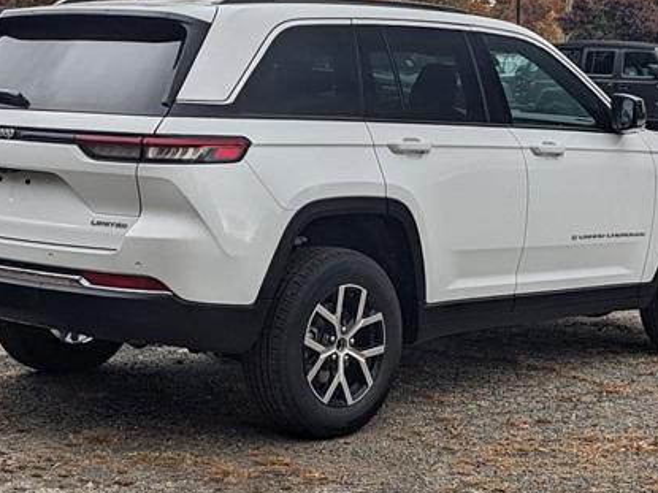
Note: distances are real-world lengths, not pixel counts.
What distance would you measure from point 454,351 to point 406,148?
1980 millimetres

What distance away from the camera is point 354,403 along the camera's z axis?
5804 mm

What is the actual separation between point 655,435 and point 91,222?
7.88 ft

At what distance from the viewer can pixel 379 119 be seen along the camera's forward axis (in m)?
5.99

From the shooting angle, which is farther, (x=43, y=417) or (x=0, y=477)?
(x=43, y=417)

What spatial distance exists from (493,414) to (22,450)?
78.8 inches

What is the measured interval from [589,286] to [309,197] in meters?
2.00

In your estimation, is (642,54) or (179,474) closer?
(179,474)

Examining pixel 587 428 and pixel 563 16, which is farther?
pixel 563 16

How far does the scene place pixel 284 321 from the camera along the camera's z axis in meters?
5.51

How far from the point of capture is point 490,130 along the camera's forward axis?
6.46 meters

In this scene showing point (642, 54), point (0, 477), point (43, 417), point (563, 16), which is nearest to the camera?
point (0, 477)

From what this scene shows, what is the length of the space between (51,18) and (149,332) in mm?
1431

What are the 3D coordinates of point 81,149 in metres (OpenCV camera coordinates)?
(-0.92, -0.36, 5.37)

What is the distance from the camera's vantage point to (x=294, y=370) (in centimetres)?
554

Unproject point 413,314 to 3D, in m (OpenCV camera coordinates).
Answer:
(0.36, 0.29, 6.19)

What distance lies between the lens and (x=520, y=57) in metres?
6.87

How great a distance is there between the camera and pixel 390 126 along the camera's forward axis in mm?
6017

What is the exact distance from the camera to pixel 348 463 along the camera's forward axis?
5.47m

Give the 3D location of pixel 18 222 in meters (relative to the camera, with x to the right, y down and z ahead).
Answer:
(-1.20, -0.09, 5.61)

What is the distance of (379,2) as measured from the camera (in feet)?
21.1

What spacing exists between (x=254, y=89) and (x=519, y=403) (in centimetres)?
194

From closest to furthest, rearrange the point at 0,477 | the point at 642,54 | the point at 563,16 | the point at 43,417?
1. the point at 0,477
2. the point at 43,417
3. the point at 642,54
4. the point at 563,16
